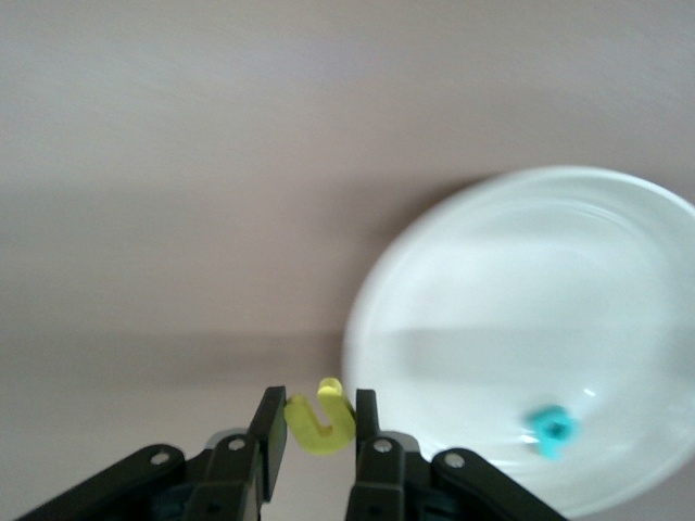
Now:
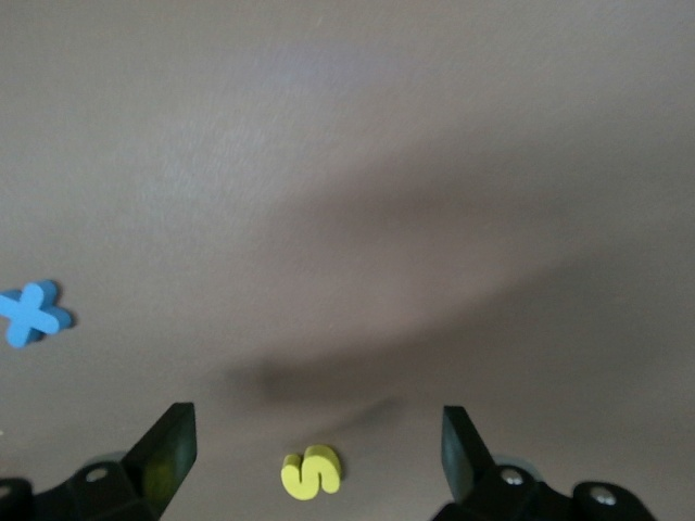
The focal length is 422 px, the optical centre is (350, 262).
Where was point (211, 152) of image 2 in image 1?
out of view
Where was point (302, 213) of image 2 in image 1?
out of view
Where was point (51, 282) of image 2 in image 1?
out of view
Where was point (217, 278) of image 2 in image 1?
out of view
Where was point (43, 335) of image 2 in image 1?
out of view
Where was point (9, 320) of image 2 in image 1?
out of view
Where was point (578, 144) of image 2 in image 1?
[118, 277]
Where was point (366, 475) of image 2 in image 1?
out of view
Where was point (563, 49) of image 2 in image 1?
[117, 213]
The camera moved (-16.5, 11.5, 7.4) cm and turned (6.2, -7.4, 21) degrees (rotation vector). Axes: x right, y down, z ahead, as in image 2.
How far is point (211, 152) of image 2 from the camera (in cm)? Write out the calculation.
In image 1: out of view, so can't triangulate
Estimated depth: about 16.4 cm
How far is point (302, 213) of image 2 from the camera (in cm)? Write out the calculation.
In image 1: out of view, so can't triangulate
Estimated depth: about 16.7 cm
